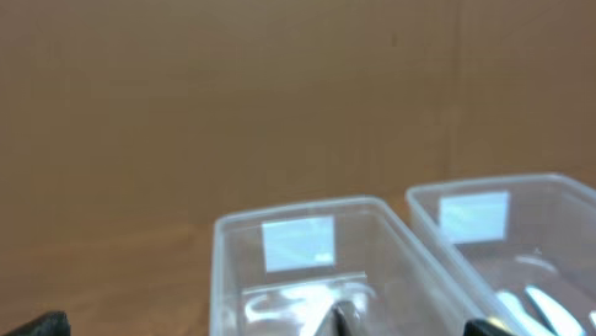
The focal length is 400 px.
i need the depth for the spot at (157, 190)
Roughly 607 millimetres.

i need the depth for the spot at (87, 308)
Roughly 446 millimetres.

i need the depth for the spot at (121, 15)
Roughly 512 millimetres.

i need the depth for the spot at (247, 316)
Roughly 419 millimetres.

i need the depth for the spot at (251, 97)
Roughly 586 millimetres.

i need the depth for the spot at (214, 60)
Roughly 557 millimetres.

